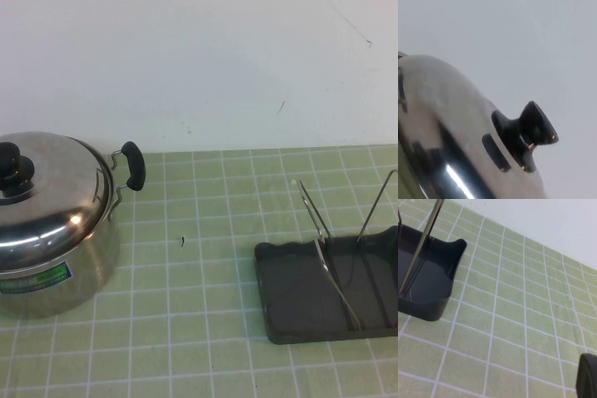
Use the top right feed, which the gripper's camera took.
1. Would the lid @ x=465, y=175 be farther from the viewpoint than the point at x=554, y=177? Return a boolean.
False
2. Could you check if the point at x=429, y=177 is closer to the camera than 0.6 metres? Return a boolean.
True
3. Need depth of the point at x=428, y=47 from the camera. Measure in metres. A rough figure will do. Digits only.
0.56
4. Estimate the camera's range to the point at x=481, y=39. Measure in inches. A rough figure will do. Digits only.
22
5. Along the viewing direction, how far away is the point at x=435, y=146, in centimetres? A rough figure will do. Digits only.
29
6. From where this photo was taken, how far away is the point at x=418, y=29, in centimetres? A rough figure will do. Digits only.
56
